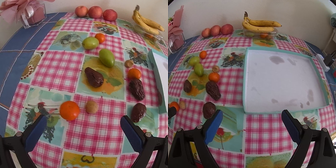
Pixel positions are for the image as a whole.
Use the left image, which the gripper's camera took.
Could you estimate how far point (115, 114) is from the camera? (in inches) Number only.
6.9
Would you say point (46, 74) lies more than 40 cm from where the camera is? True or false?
False.
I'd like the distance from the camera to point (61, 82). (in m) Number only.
0.205
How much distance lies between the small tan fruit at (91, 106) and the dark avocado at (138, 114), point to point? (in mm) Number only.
102
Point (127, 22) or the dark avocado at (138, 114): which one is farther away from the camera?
point (127, 22)
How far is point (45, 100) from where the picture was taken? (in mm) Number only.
186
